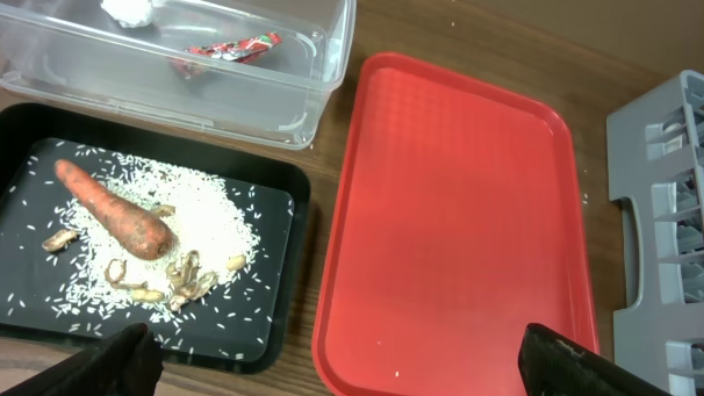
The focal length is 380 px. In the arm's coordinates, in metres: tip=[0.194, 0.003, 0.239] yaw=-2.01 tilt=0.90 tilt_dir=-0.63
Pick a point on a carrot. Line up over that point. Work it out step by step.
Carrot: pixel (142, 232)
Going straight down, the gripper lands at: (270, 366)
Error right in the picture ≈ -0.112 m
Error up in the picture ≈ 0.098 m
Picture right, in the arm's axes = (cos(yaw), sin(yaw)) = (cos(-2.01), sin(-2.01)) = (-0.425, -0.905)
Picture up, in the arm's axes = (-sin(yaw), cos(yaw)) = (0.905, -0.425)
Move = error right · picture right + error up · picture up = -0.112 · (-0.425, -0.905) + 0.098 · (0.905, -0.425) = (0.136, 0.060) m
Target = tip + move = (0.194, 0.003) + (0.136, 0.060) = (0.330, 0.063) m
Length of the move = √(0.136² + 0.060²) = 0.149 m
Already lined up (within 0.02 m)? 0.149 ≥ 0.02, so no
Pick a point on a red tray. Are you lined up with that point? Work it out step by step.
Red tray: pixel (457, 260)
Going straight down, the gripper lands at: (270, 366)
Error right in the picture ≈ 0.189 m
Error up in the picture ≈ 0.108 m
Picture right, in the arm's axes = (cos(yaw), sin(yaw)) = (cos(-2.01), sin(-2.01)) = (-0.425, -0.905)
Picture up, in the arm's axes = (-sin(yaw), cos(yaw)) = (0.905, -0.425)
Move = error right · picture right + error up · picture up = 0.189 · (-0.425, -0.905) + 0.108 · (0.905, -0.425) = (0.017, -0.217) m
Target = tip + move = (0.194, 0.003) + (0.017, -0.217) = (0.211, -0.214) m
Length of the move = √(0.017² + (-0.217)²) = 0.218 m
Lined up (within 0.02 m)? 0.218 ≥ 0.02, so no
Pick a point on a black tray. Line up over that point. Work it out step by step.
Black tray: pixel (26, 129)
Going straight down, the gripper lands at: (270, 366)
Error right in the picture ≈ -0.233 m
Error up in the picture ≈ 0.192 m
Picture right, in the arm's axes = (cos(yaw), sin(yaw)) = (cos(-2.01), sin(-2.01)) = (-0.425, -0.905)
Picture up, in the arm's axes = (-sin(yaw), cos(yaw)) = (0.905, -0.425)
Move = error right · picture right + error up · picture up = -0.233 · (-0.425, -0.905) + 0.192 · (0.905, -0.425) = (0.273, 0.129) m
Target = tip + move = (0.194, 0.003) + (0.273, 0.129) = (0.467, 0.132) m
Length of the move = √(0.273² + 0.129²) = 0.302 m
Already lined up (within 0.02 m)? 0.302 ≥ 0.02, so no
